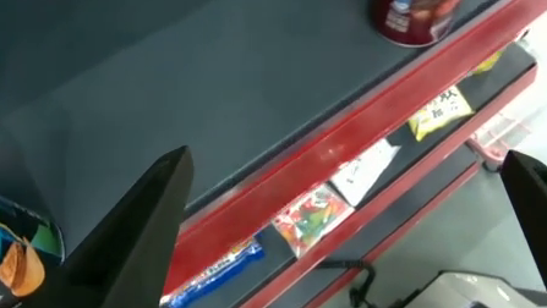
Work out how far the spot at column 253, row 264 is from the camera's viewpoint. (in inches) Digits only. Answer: 24.4
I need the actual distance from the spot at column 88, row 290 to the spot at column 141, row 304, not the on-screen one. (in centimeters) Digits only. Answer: 1.4
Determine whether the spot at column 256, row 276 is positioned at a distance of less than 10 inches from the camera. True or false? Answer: false
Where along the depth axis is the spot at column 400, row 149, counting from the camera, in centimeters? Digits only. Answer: 69.4
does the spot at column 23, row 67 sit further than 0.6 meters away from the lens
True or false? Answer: false
